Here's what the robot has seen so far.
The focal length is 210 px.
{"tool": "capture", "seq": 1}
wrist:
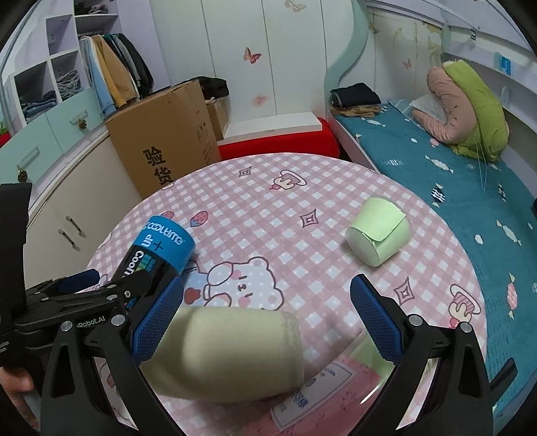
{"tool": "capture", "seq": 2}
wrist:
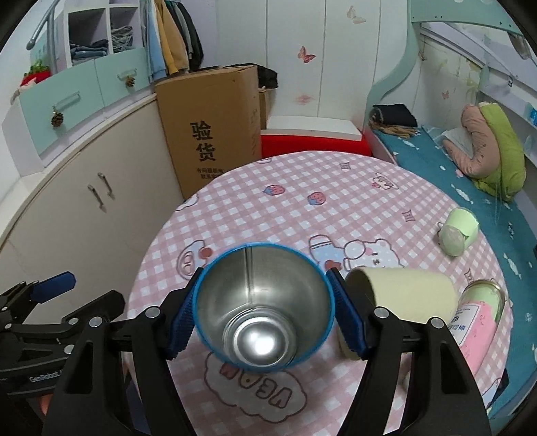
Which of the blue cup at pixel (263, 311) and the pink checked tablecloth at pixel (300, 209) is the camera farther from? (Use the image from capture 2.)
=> the pink checked tablecloth
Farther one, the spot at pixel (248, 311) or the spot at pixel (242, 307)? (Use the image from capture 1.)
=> the spot at pixel (242, 307)
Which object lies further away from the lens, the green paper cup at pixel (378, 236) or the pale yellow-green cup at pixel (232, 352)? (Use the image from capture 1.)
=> the green paper cup
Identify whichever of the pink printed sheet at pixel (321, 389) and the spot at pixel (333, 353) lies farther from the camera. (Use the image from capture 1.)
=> the spot at pixel (333, 353)
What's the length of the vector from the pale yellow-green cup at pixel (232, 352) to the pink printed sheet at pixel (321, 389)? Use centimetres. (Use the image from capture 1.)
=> 5.7cm
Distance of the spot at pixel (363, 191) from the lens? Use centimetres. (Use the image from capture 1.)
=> 27.9cm
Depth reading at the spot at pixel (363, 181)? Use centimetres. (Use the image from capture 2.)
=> 34.1cm
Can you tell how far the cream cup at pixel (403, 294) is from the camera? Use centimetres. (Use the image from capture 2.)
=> 11.9cm
